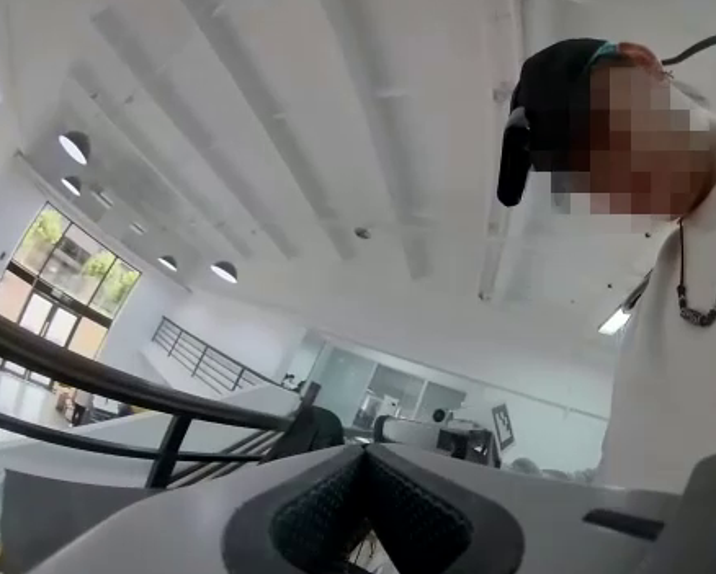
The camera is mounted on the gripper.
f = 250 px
Question: Need depth of the point at (x=190, y=385) from the camera.
Answer: That's 4.6 m.

Question: What's the z-distance of the point at (x=420, y=175) from the camera?
Answer: About 2.6 m from the camera.

Question: What's farther from the viewpoint: the point at (x=491, y=296) or the point at (x=453, y=198)?
Answer: The point at (x=491, y=296) sits farther back.

Question: What's the range from the camera to the point at (x=293, y=144)?
Answer: Estimated at 3.0 m.

Question: Tell me how far into the scene the point at (x=460, y=146) sits, measured from the camera.
Answer: It's 2.1 m away.

